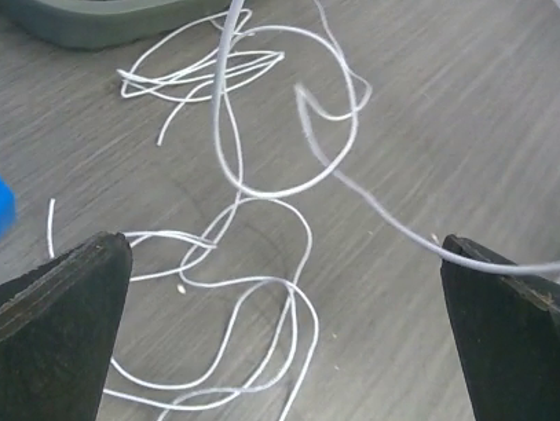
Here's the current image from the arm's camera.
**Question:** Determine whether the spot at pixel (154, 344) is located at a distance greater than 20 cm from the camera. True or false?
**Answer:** true

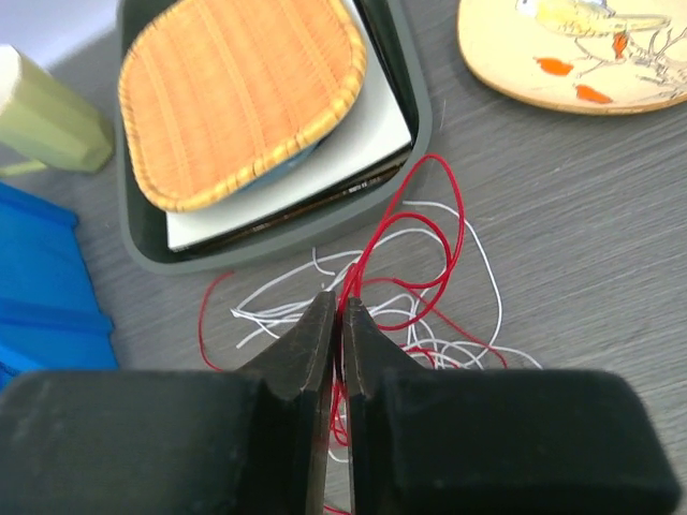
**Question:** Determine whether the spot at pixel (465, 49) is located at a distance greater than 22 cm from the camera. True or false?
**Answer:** true

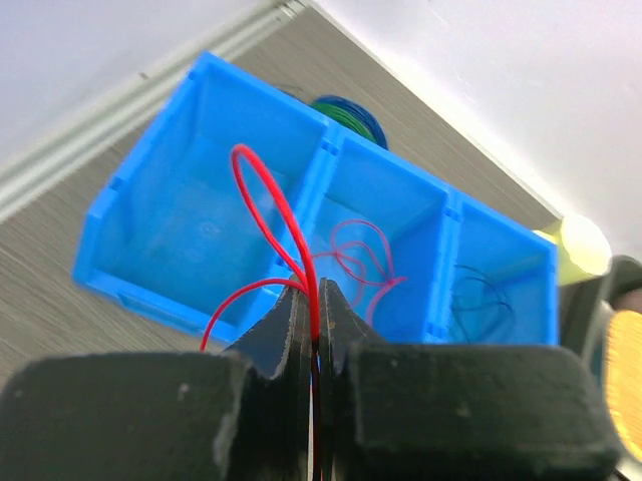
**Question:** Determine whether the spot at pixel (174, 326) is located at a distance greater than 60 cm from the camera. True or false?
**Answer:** false

